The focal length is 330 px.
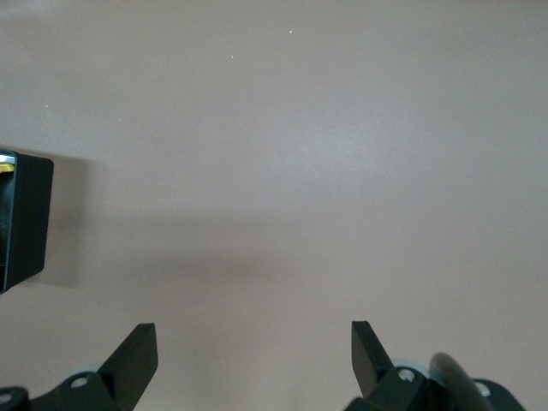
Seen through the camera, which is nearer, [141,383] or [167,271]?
[141,383]

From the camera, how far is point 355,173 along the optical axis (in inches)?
24.43

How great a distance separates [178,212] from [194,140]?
14.0cm

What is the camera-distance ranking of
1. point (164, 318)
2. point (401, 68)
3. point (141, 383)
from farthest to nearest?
point (164, 318)
point (401, 68)
point (141, 383)

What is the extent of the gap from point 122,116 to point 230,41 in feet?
0.812

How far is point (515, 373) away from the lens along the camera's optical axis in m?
0.643

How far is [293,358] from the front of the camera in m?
0.650

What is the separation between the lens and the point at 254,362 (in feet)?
2.139

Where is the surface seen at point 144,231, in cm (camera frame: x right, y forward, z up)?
(-25.4, 63.7, -4.8)

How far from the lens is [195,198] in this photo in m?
0.630

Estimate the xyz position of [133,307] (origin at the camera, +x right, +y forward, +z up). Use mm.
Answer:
(-282, 649, -199)

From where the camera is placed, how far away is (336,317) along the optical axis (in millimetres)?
642

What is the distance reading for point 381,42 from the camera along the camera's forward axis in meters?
0.601

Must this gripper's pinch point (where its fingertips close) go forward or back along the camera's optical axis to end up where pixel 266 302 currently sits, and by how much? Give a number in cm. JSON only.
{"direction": "forward", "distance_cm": 47.9}

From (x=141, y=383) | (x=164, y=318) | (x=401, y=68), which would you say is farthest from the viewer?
(x=164, y=318)

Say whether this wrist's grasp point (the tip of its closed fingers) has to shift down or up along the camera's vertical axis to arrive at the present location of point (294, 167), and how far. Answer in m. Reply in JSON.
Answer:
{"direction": "up", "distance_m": 0.134}

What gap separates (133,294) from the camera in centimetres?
64.7

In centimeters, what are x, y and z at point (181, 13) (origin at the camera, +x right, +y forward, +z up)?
(-17.3, 60.5, 35.6)

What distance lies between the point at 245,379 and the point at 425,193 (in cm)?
50.3

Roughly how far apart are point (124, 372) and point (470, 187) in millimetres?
659

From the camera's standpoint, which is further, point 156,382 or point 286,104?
point 156,382

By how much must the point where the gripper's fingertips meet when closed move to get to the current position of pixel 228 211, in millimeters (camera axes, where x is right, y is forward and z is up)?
(-80, 467, 52)

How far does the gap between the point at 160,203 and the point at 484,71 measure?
25.57 inches

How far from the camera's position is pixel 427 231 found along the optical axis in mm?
626

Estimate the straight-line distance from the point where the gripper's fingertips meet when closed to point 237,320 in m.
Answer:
0.513

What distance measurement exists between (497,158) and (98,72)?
2.506 feet
